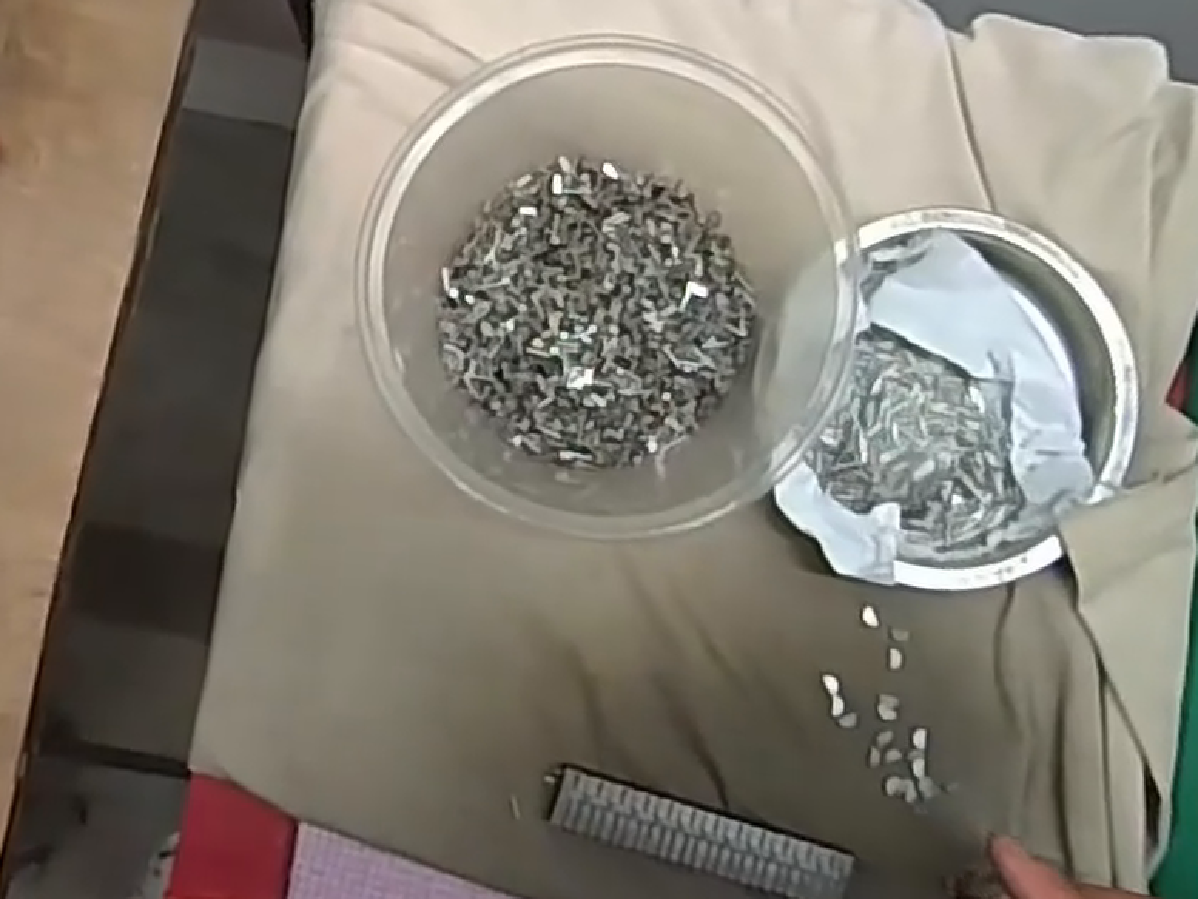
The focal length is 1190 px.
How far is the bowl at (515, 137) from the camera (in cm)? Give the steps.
Edge pixels: (611, 36), (611, 539)
Actual size ≈ 15.8 cm
Size in the image = 539 − 36 = 503 px
Depth = focal length × actual size / size in the image = 1190 × 15.8 / 503 = 37.4 cm
